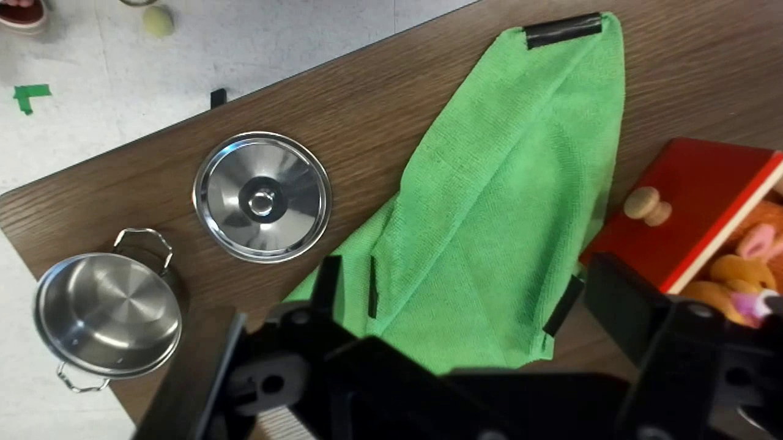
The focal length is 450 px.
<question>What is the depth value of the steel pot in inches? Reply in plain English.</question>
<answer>13.9 inches.</answer>
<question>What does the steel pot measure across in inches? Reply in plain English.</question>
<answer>Probably around 3.9 inches.</answer>
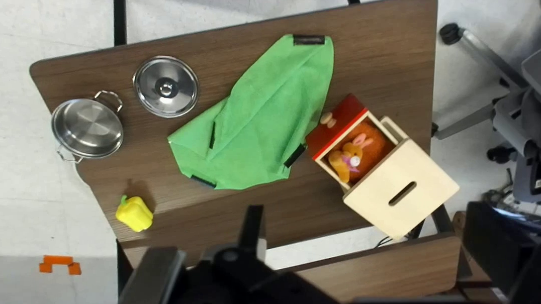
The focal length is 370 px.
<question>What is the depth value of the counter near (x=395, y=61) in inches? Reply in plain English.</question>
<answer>24.0 inches.</answer>
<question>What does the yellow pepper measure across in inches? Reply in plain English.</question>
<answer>Probably around 2.6 inches.</answer>
